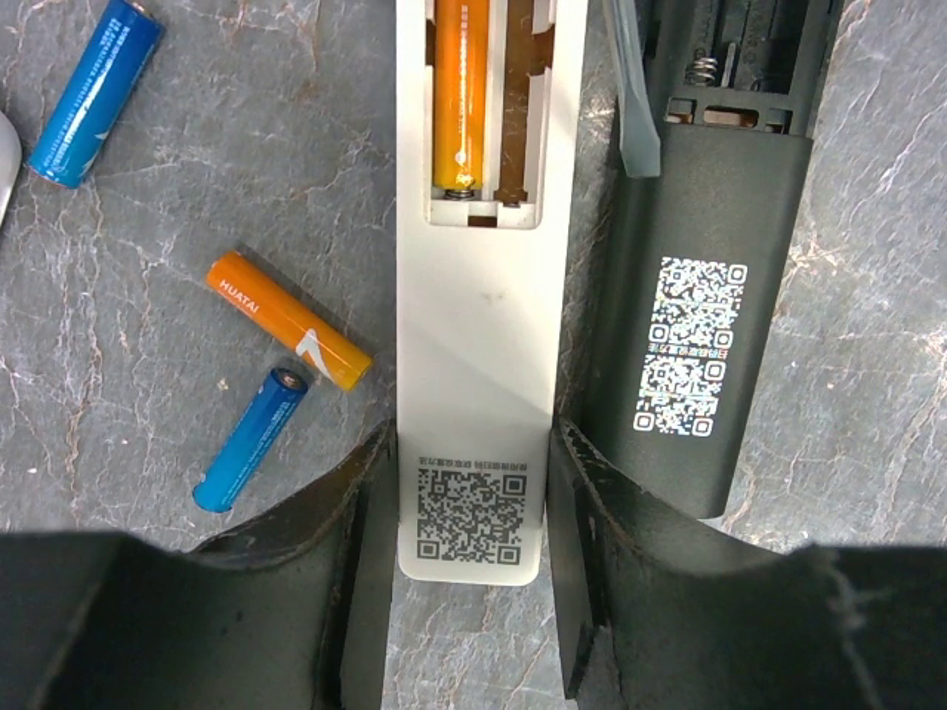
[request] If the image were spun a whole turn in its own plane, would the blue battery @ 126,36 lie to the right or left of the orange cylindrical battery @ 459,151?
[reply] Left
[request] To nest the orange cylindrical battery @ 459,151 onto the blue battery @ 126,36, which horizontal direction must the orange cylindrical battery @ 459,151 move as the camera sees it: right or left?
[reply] Left
